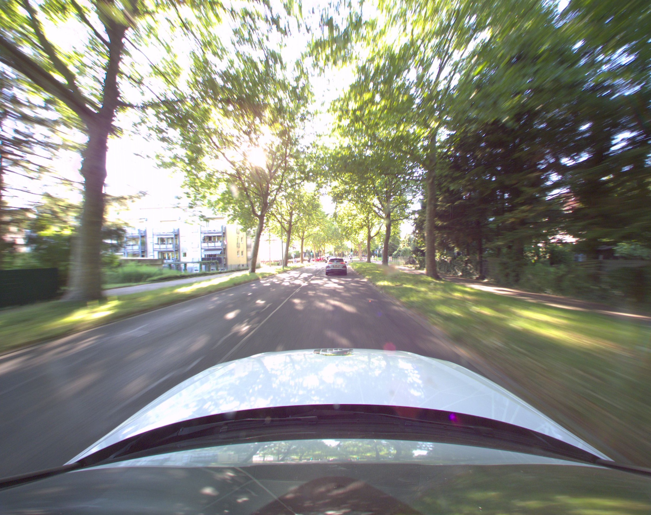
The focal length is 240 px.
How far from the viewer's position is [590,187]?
11136mm

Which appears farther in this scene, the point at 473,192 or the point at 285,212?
the point at 285,212

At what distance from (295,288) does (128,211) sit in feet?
35.0

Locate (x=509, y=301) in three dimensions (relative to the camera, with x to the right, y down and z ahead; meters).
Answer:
(5.07, 1.27, 6.86)

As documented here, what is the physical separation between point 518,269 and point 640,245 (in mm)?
5566

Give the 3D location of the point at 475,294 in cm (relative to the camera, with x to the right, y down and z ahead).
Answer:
(487, 127, 818)

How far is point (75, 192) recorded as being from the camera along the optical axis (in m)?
12.0

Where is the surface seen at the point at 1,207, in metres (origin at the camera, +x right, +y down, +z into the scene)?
(-14.60, -2.13, 10.84)

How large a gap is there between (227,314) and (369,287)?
7.35 m

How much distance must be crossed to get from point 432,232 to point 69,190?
20635 mm

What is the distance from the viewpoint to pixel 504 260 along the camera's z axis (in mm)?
15717

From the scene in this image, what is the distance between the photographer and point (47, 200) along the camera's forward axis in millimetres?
11280

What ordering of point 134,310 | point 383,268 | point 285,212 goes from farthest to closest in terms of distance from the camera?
point 285,212 → point 383,268 → point 134,310

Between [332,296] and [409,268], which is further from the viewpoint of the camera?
[409,268]

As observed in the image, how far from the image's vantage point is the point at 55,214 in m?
12.6

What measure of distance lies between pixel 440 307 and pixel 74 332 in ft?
27.1

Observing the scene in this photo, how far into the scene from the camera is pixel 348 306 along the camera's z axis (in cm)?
740

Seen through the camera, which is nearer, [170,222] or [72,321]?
[72,321]

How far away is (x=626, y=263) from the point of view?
32.5 feet

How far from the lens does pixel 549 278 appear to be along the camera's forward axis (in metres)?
12.2

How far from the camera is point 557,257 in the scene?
28026 millimetres

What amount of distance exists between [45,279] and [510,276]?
2544 centimetres

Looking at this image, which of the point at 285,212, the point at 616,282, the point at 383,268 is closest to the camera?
the point at 616,282
